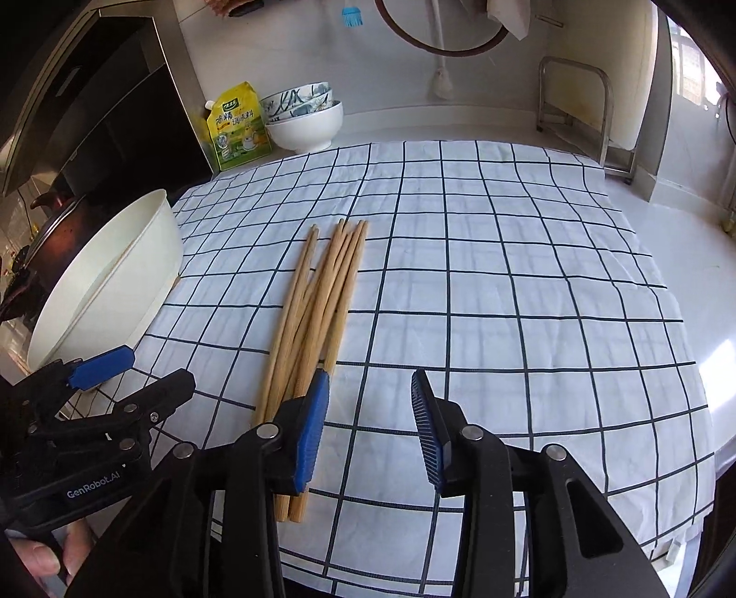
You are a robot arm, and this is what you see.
I'd like the distance from the camera to the surface at <241, 153>. Round it. Write numbers in words.

Forty-six centimetres.

I want to know how far the surface at <571, 228> is from the surface at <470, 314>. Round it. Write numbers in words.

Fifteen centimetres.

Out of the surface at <571, 228> and the surface at <154, 165>, which is closer in?

The surface at <571, 228>.

Is the surface at <376, 352> nearer the camera than the surface at <399, 488>, or is it the reverse?

The surface at <399, 488>.

The surface at <470, 314> is how far from the camera? Round it. Write numbers in words.

Seventeen centimetres.

Range to the surface at <572, 308>? Round it. Write numbers in words.

Sixteen centimetres.

The surface at <376, 352> to the surface at <154, 165>, how far? Round it. Write numbers in words.

Sixty-five centimetres.

Could you tell me how far apart the surface at <241, 153> and the surface at <572, 308> really are? Round it. Write numbers in words.

Sixty centimetres.

